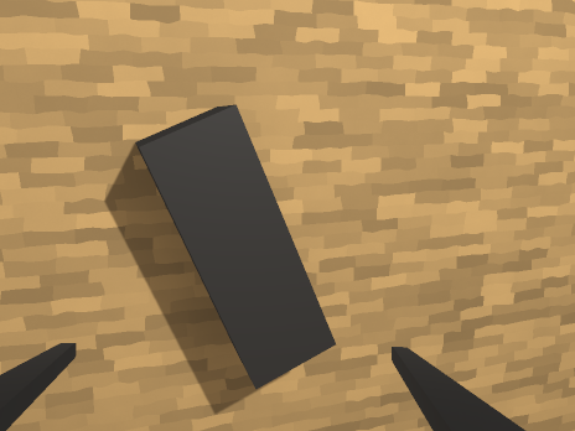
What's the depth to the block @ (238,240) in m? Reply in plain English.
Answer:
Depth: 0.264 m.
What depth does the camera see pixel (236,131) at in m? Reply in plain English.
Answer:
0.253 m, roughly.
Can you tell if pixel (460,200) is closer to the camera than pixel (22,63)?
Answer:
no
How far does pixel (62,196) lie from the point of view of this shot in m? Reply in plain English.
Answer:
Pixel (62,196) sits about 0.280 m away.
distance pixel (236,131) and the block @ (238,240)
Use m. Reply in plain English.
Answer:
Approximately 0.056 m.
